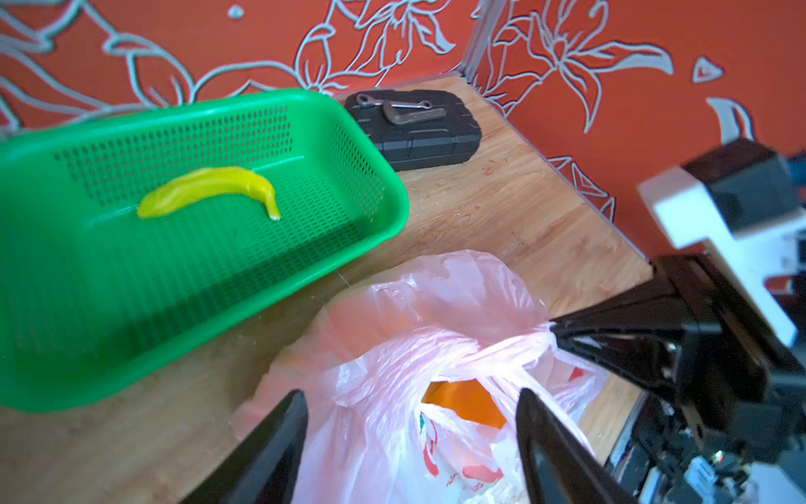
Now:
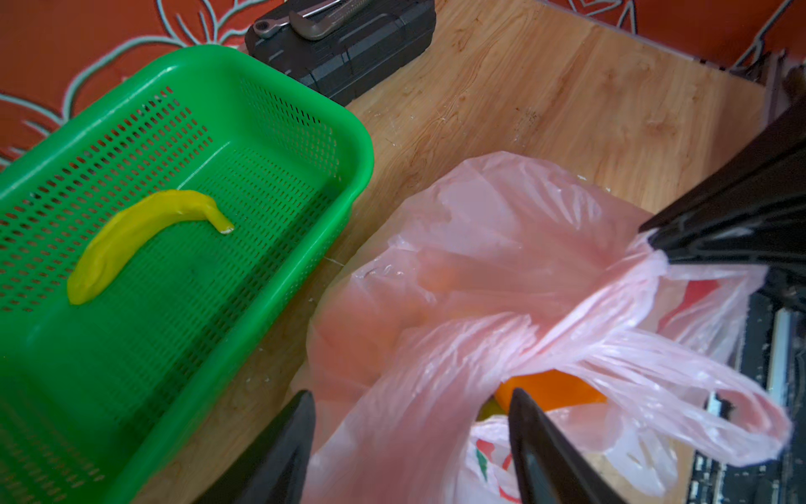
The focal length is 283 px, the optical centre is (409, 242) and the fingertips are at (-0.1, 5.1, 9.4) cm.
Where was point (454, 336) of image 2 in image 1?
[436, 332]
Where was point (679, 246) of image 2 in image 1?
[563, 337]
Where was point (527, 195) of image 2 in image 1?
[497, 283]
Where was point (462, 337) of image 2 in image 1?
[439, 335]
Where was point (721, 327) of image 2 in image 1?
[577, 402]
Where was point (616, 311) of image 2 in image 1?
[521, 350]
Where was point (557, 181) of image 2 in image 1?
[516, 283]
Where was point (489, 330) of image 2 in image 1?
[455, 337]
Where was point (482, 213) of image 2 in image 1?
[468, 282]
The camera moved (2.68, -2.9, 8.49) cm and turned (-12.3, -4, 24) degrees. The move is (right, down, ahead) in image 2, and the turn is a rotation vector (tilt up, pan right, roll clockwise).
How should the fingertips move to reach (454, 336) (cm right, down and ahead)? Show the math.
In image 1: (436, 332)
Lens distortion: small
Without the rotation = (436, 332) rotated by (12.3, 4, -24) degrees = (475, 249)
Parallax in y = 249 - 336 = -87 px
Pixels from centre = 249 - 242 = 7 px
Depth = (focal length * move down - pixels from centre * move ahead) / parallax = (283 * (-2.9) - 7 * 8.49) / (-87) = (-820.7 - 59.43) / (-87) = -880.13 / (-87) = 10.1 cm
Right of the camera ~ 1.6 cm
Down from the camera ~ 3.1 cm
From the fingertips = (right, down, depth) - fingertips = (1.6, 3.1, 10.1) - (-0.1, 5.1, 9.4) = (1.7, -2.0, 0.7) cm
Between the fingers? maybe
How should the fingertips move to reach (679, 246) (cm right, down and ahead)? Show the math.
In image 1: (563, 337)
Lens distortion: small
Without the rotation = (563, 337) rotated by (12.3, 4, -24) degrees = (599, 202)
Parallax in x = 599 - 679 = -80 px
Pixels from centre = 599 - 409 = 190 px
Depth = (focal length * move right - pixels from centre * move ahead) / parallax = (283 * 2.68 - 190 * 8.49) / (-80) = (758.44 - 1613.1) / (-80) = -854.66 / (-80) = 10.7 cm
Right of the camera = (x - centre x) * depth / focal length = (679 - 409) * 10.7 / 283 = 10.2 cm
Down from the camera = (y - centre y) * depth / focal length = (246 - 242) * 10.7 / 283 = 0.2 cm
From the fingertips = (right, down, depth) - fingertips = (10.2, 0.2, 10.7) - (-0.1, 5.1, 9.4) = (10.3, -4.9, 1.3) cm
Between the fingers? no
